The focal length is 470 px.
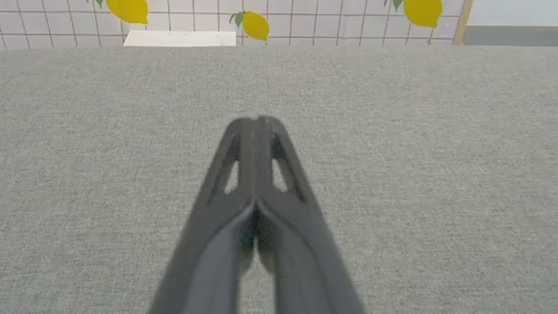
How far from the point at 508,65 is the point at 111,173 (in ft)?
1.063

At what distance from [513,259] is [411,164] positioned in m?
0.073

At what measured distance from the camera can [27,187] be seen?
262 mm

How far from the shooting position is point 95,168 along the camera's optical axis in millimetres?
274

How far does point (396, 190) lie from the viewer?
10.75 inches

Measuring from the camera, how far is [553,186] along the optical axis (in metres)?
0.285

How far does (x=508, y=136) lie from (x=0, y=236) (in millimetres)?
307

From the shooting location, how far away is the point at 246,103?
0.332 metres

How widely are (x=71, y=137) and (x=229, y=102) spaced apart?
10.9 cm

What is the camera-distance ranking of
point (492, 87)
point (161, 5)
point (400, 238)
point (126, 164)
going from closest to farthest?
point (400, 238), point (126, 164), point (492, 87), point (161, 5)

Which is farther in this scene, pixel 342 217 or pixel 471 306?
pixel 342 217

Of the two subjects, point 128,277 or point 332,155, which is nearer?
point 128,277

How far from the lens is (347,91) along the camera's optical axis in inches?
13.85

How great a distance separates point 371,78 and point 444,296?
0.188 meters

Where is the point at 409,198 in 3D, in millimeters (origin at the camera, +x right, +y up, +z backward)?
(70, -22, -269)

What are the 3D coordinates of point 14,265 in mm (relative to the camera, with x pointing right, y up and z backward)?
(-128, -52, -223)

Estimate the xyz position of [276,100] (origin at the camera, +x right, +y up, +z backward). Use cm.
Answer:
(-0.3, 4.1, -33.6)

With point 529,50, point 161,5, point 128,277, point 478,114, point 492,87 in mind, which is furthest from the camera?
point 161,5

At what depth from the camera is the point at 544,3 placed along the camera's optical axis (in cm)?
107.5

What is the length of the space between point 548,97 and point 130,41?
0.688 metres

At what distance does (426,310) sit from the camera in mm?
220

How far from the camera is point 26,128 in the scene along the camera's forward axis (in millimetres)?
304

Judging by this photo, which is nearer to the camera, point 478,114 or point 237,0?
point 478,114
